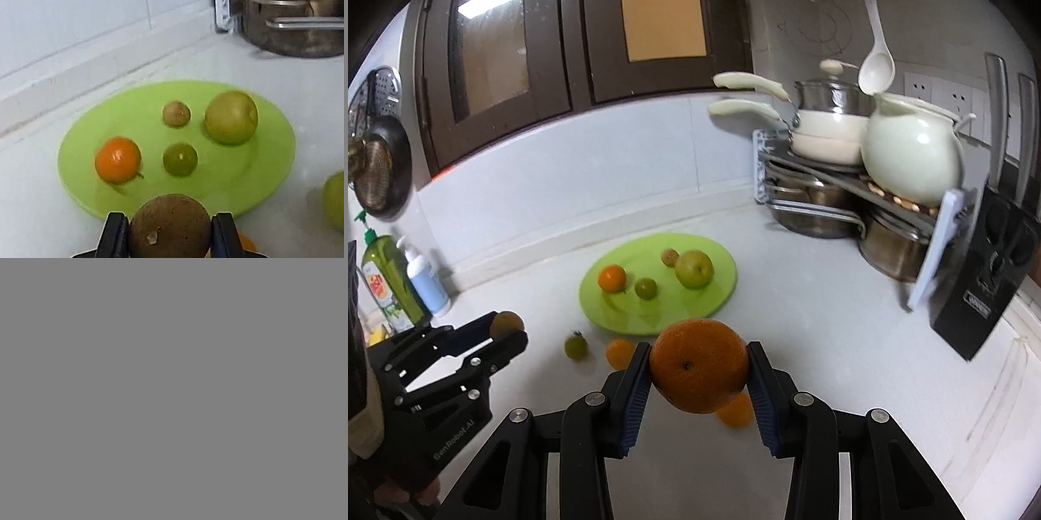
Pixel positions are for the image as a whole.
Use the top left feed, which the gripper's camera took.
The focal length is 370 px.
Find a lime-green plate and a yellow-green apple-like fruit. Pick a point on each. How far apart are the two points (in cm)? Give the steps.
Lime-green plate: at (269, 165), depth ≈ 30.1 cm
Yellow-green apple-like fruit: at (231, 117), depth ≈ 32.2 cm
Difference in the image plane ≈ 5.0 cm
Depth difference = 32.2 − 30.1 = 2.1 cm
Straight-line distance = √(difference in the image plane² + depth difference²) = √(5.0² + 2.1²) = 5.4 cm
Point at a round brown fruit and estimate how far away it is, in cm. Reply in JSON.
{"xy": [168, 243], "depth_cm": 10.6}
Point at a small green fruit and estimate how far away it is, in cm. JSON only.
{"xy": [179, 158], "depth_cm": 30.4}
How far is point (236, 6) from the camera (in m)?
0.57
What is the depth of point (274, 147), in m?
0.32
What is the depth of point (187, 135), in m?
0.36
